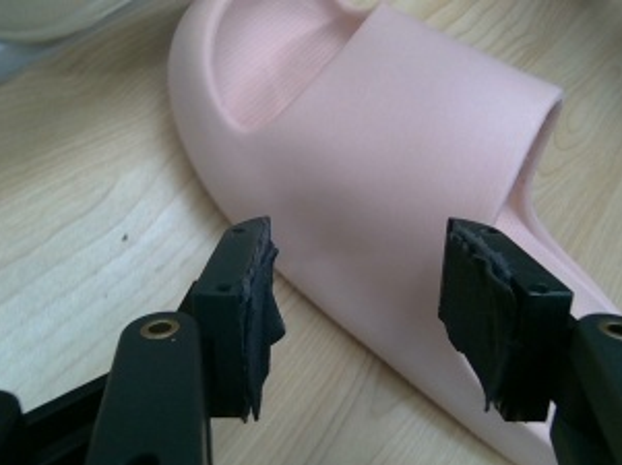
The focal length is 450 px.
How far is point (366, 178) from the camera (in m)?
0.140
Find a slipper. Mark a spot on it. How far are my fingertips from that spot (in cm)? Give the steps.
Where the fingertips would meet: pixel (354, 256), depth ≈ 11.2 cm
Slipper: pixel (364, 131), depth ≈ 14.2 cm
Forward = object depth - fingertip depth = 14.2 - 11.2 = 3.0 cm
Right of the fingertips ≈ 0.6 cm
Down from the fingertips ≈ -3.9 cm
Straight-line distance = √(forward² + right² + down²) = √(3.0² + 0.6² + (-3.9)²) = 5.0 cm
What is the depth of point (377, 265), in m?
0.146
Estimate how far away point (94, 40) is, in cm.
18.2
